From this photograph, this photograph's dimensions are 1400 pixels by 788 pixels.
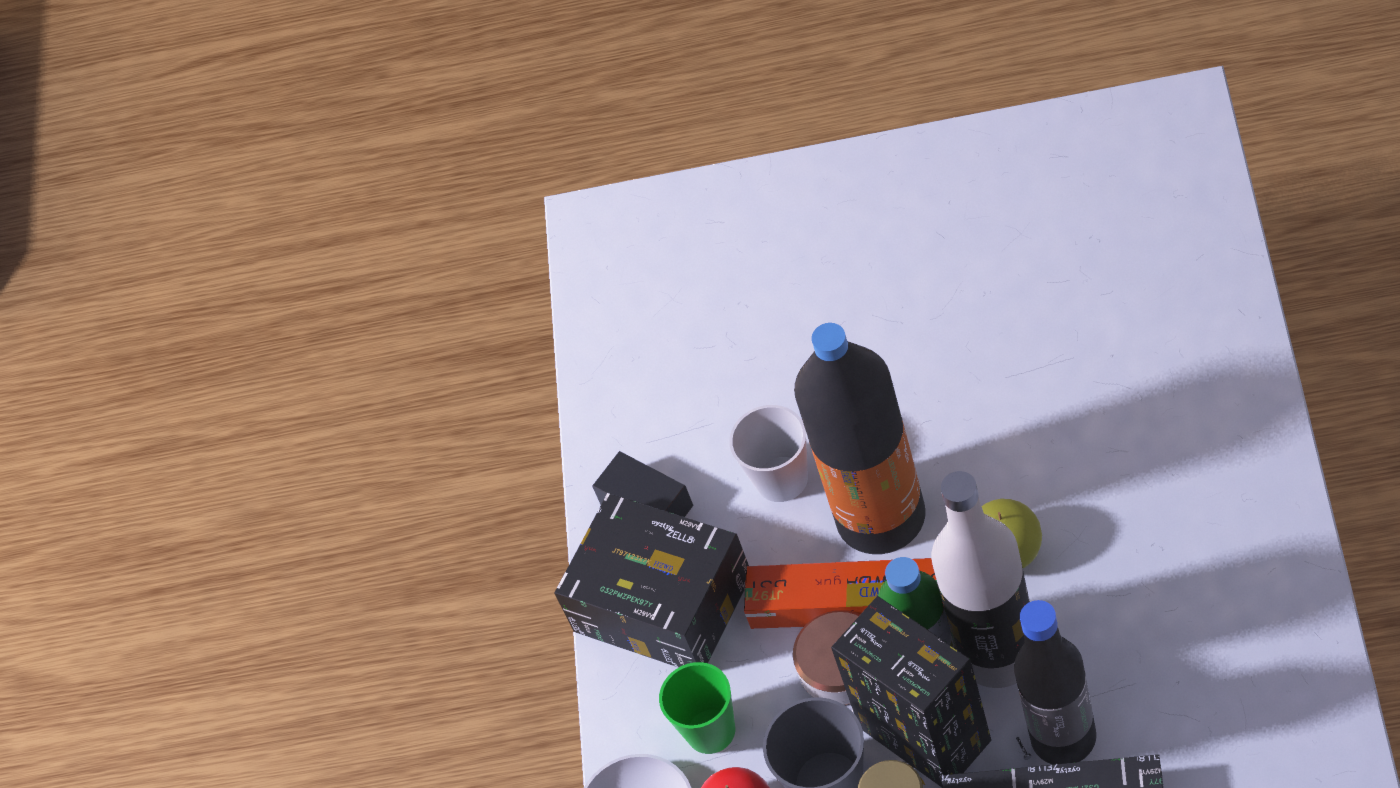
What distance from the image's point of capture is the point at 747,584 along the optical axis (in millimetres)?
2669

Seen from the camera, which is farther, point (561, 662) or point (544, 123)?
point (544, 123)

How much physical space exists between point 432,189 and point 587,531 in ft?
4.410

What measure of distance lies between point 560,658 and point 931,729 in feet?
3.615

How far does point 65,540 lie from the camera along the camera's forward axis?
3736 millimetres

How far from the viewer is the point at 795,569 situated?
266.7 cm

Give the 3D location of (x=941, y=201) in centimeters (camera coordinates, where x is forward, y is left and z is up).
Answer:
(291.1, -24.9, 19.8)

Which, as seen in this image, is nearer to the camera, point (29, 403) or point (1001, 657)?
point (1001, 657)

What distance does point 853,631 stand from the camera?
2.475 meters

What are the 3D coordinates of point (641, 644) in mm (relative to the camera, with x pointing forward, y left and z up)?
(2669, 55, -237)

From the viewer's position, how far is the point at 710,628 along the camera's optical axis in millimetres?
2655

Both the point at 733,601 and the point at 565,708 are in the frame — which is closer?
the point at 733,601

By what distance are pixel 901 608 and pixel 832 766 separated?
17.4 centimetres

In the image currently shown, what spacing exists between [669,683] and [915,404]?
15.78 inches

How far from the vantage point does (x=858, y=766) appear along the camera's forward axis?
8.214 ft

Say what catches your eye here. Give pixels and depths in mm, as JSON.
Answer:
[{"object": "box", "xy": [912, 691], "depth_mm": 2432}]

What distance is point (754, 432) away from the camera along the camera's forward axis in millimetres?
2743

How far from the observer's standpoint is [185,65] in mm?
4157
